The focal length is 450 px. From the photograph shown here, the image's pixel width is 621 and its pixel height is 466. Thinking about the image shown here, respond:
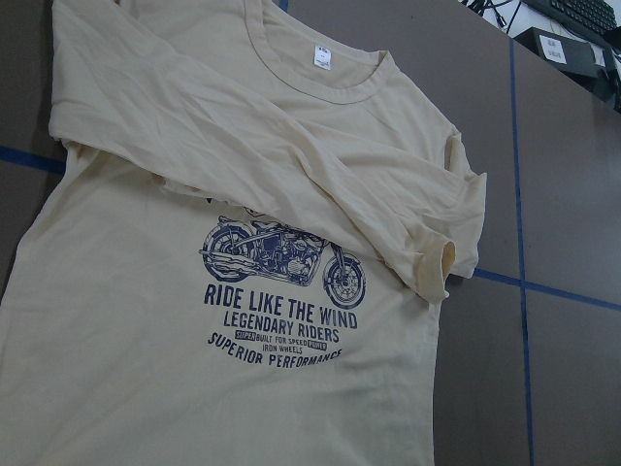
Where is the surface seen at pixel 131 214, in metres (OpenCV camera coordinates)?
(-0.138, -0.017, 0.347)

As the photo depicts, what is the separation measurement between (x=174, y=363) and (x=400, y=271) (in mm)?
242

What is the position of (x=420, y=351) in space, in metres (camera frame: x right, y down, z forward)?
(0.117, 0.124, 0.481)

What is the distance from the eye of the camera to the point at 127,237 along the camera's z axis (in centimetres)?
34.2

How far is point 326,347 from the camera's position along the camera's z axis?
419 millimetres

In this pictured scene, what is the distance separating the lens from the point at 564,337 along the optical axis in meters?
0.641

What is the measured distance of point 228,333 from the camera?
37.1 centimetres

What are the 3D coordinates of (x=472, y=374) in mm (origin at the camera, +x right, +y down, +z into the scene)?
(186, 161, 523)

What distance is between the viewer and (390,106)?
53.5 centimetres

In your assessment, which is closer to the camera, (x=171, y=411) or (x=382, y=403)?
(x=171, y=411)

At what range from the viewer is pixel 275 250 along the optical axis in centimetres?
41.2

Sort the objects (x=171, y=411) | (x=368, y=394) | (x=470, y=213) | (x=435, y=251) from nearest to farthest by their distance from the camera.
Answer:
(x=171, y=411)
(x=368, y=394)
(x=435, y=251)
(x=470, y=213)

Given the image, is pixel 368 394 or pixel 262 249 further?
pixel 368 394

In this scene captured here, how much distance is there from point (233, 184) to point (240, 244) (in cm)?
5.2

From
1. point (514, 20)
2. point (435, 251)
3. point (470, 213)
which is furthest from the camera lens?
point (514, 20)

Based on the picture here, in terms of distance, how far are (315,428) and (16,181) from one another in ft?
1.002

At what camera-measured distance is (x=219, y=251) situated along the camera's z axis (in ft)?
1.250

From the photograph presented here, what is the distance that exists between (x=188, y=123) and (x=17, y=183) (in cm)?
13.7

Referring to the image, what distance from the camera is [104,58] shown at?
35.9cm

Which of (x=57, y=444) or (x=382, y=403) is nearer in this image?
(x=57, y=444)

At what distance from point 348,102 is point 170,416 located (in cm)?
35.6

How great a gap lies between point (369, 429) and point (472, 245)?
238 millimetres

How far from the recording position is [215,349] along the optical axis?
363 mm
